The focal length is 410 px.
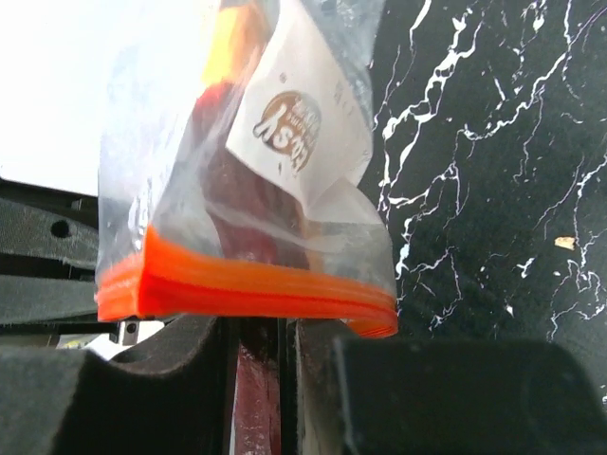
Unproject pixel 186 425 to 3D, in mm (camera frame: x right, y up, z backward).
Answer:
(-21, -35, -70)

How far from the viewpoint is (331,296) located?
0.370 feet

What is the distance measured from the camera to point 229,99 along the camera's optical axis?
104 mm

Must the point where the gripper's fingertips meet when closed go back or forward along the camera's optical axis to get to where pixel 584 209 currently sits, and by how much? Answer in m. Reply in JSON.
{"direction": "forward", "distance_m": 0.117}

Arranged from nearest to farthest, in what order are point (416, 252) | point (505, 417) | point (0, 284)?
point (505, 417)
point (0, 284)
point (416, 252)

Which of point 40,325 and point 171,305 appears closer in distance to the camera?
point 171,305

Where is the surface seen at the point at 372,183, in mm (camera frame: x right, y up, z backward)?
(64, 42, -392)

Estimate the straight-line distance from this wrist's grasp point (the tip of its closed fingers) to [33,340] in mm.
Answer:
127

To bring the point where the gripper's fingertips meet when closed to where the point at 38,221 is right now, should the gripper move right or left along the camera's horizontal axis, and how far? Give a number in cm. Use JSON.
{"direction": "left", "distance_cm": 9.8}

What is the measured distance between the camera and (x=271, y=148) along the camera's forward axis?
0.363 feet

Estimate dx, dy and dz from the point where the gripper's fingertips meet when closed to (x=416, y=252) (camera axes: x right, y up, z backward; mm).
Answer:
(113, -3, -213)

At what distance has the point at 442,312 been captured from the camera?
1.142ft

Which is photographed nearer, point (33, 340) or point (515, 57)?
point (33, 340)

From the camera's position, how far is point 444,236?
0.34 metres

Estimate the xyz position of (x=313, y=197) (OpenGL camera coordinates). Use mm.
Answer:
(3, 9, -123)

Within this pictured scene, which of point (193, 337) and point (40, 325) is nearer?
point (193, 337)

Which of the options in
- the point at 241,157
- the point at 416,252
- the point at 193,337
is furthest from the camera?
the point at 416,252

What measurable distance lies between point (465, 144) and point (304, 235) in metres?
0.25

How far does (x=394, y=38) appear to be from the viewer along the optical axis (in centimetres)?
35.9

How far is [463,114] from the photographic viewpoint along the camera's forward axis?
1.048 feet

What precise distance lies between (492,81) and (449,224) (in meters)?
0.11

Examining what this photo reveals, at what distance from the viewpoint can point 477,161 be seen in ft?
1.03

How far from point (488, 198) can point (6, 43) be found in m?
0.56

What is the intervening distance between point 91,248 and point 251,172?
0.346ft

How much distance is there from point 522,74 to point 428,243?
142 mm

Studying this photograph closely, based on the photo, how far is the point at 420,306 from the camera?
36.4 cm

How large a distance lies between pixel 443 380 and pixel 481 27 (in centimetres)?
33.5
